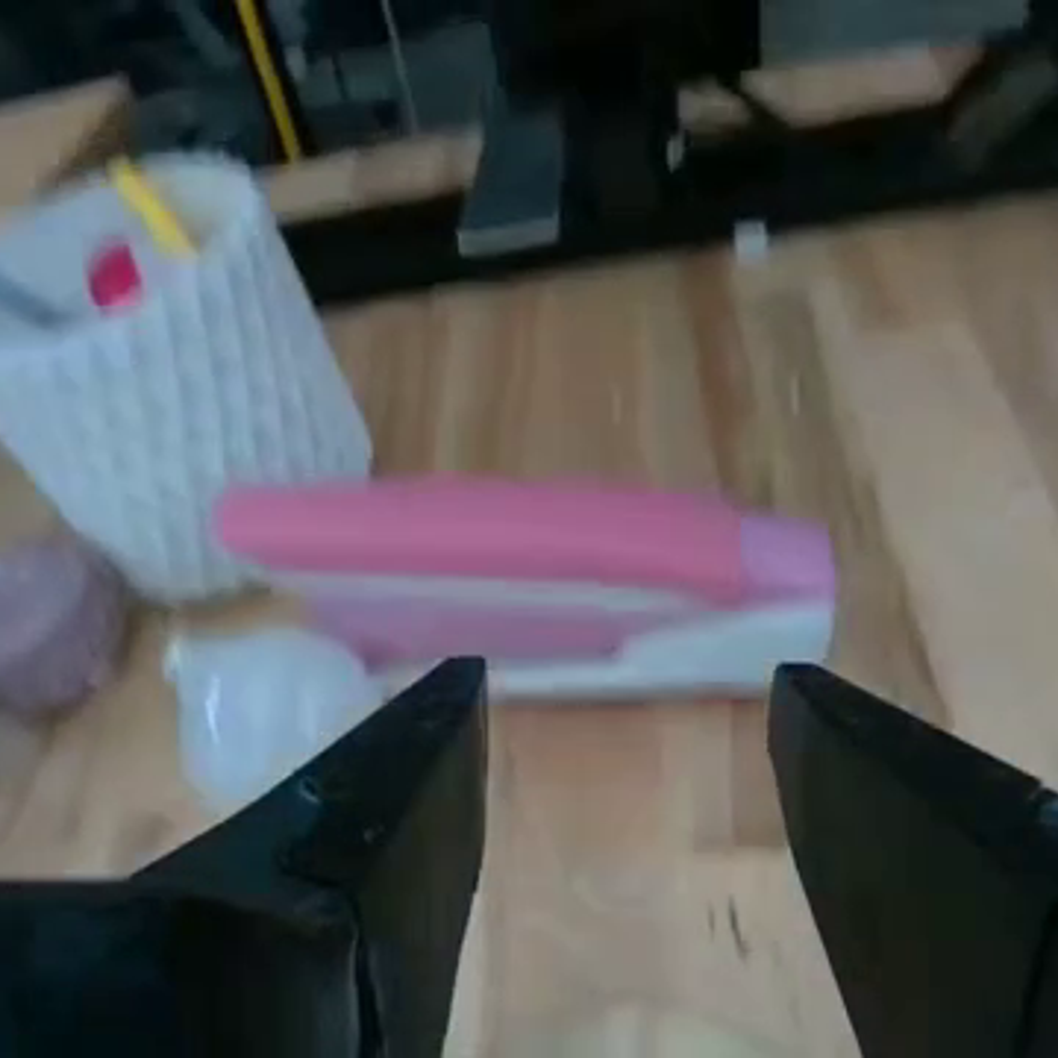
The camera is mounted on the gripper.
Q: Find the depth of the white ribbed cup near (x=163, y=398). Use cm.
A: It's roughly 30.6 centimeters from the lens.
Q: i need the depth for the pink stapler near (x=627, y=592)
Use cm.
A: Somewhere near 26.2 centimeters.
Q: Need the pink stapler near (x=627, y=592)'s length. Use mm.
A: It measures roughly 158 millimeters.
